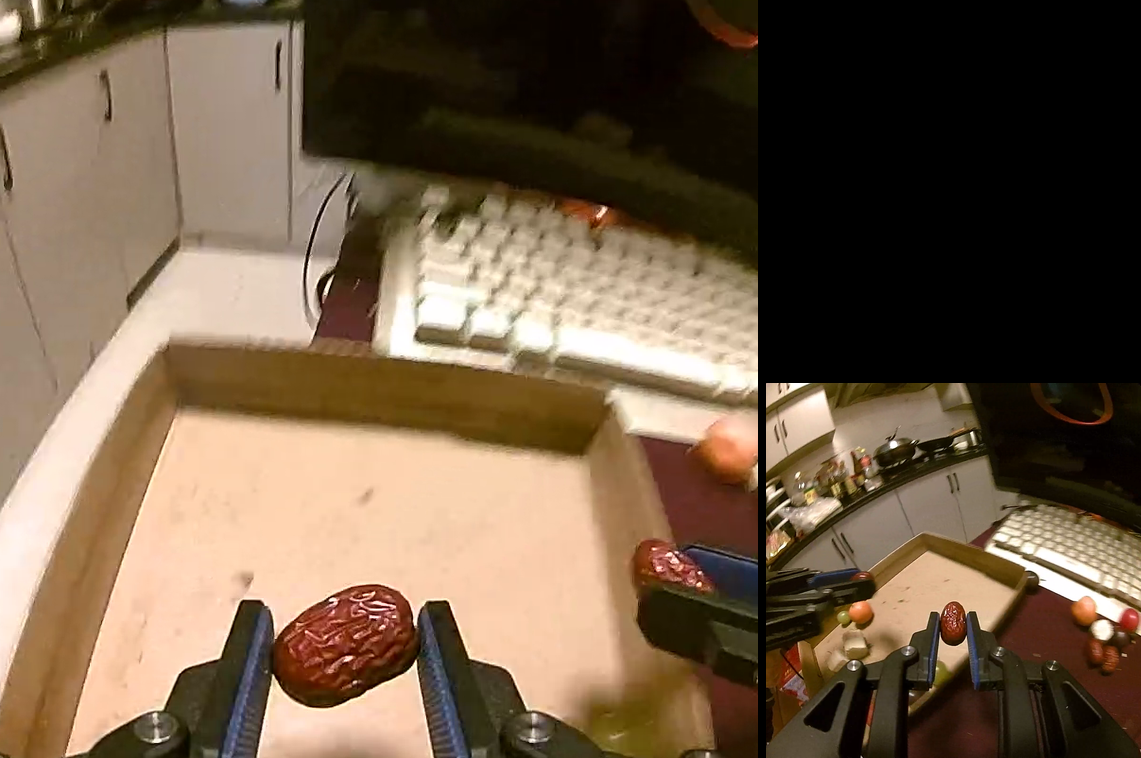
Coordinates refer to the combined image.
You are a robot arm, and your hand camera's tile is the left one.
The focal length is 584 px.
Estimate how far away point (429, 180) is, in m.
0.356
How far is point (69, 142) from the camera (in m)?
0.988
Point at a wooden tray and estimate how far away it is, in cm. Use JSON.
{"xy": [397, 508], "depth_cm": 23.5}
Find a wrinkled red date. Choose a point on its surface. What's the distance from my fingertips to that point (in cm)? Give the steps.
Where the fingertips would meet: pixel (342, 618), depth ~ 13.1 cm
Wrinkled red date: pixel (346, 645), depth ~ 11.1 cm
Forward = object depth - fingertip depth = 11.1 - 13.1 = -2.0 cm
Right of the fingertips ~ 0.1 cm
Down from the fingertips ~ 0.0 cm
Distance = sqrt(forward**2 + right**2 + down**2) = sqrt((-2.0)**2 + 0.1**2 + 0.0**2) = 2.0 cm
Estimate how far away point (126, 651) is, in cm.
18.6
